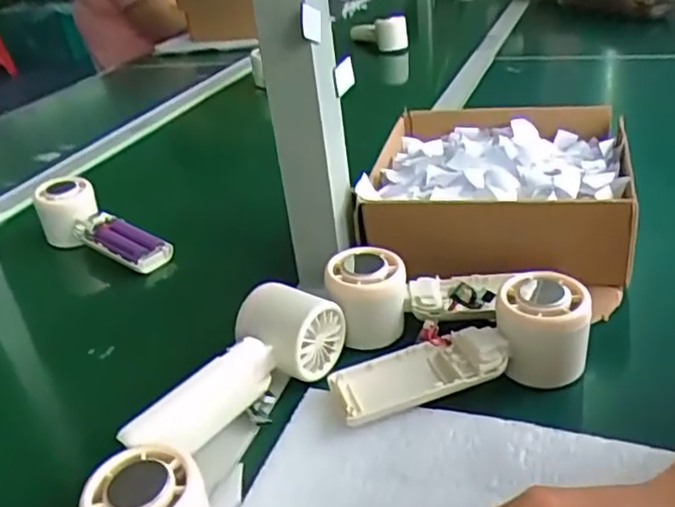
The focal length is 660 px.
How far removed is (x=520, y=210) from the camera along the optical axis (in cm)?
47.5

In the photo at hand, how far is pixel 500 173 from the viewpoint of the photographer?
51.9cm

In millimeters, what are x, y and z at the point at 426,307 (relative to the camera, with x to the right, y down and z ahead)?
(61, 37, 454)

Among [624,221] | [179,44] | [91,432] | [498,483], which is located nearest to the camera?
[498,483]

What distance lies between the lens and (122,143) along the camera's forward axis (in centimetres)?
101.0

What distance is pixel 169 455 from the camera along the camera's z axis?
32.7cm

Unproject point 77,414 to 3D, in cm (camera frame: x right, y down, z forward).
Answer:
(-33.6, 20.8, 84.9)

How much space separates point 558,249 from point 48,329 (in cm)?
62.3

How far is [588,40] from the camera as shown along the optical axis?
1406 millimetres

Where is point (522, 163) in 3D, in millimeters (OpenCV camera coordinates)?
(149, -73, 530)

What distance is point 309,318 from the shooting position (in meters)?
0.417

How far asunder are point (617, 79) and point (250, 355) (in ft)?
2.871

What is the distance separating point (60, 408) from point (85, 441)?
56 millimetres

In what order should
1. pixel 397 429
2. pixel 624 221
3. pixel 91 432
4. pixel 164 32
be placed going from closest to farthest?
pixel 397 429 < pixel 624 221 < pixel 91 432 < pixel 164 32

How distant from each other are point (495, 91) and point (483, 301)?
750 millimetres

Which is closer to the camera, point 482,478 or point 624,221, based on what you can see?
point 482,478

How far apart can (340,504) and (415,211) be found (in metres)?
0.231

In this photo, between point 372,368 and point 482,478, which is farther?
point 372,368

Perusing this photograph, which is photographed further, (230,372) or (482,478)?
(230,372)

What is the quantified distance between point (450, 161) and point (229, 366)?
0.269 meters

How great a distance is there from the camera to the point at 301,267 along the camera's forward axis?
537mm

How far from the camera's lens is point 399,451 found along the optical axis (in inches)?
14.38

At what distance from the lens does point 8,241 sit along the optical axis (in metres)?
0.749
